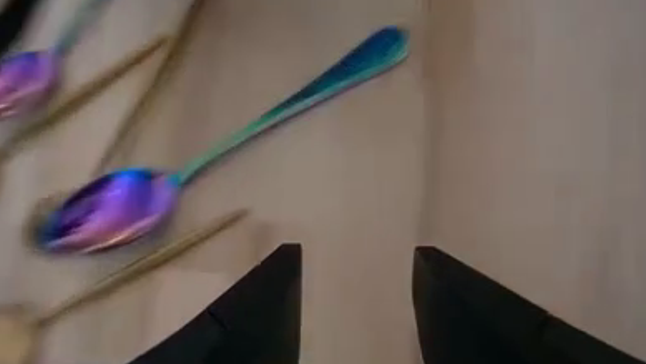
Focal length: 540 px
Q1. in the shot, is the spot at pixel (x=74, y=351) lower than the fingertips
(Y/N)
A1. Y.

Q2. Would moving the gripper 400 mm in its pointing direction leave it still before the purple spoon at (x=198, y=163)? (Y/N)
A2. N

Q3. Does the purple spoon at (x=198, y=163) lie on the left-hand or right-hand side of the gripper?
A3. I'm going with left.

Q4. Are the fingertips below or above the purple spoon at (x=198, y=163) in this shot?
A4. In the shot, the fingertips are below the purple spoon at (x=198, y=163).

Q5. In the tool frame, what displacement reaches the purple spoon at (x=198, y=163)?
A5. It's 73 mm left, 32 mm down and 173 mm forward.

